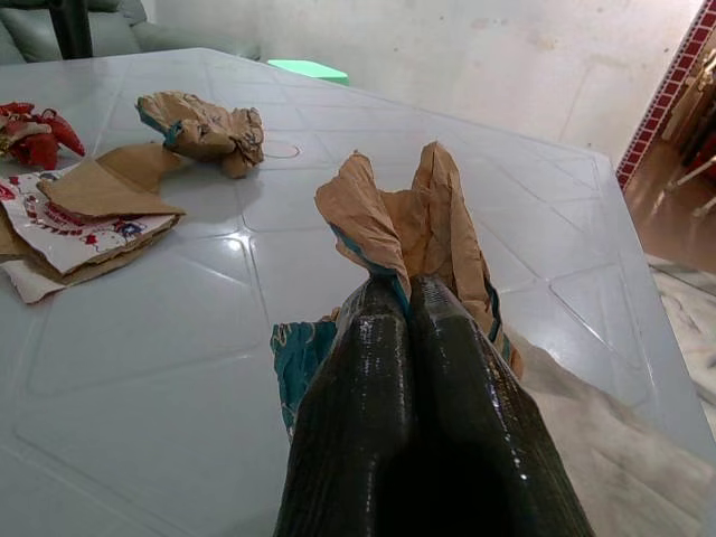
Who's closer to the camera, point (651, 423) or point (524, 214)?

point (651, 423)

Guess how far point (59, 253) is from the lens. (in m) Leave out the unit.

0.257

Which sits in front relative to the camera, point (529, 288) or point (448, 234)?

point (448, 234)

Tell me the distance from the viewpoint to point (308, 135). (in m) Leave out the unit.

0.537

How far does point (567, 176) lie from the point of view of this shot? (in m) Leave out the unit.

0.589

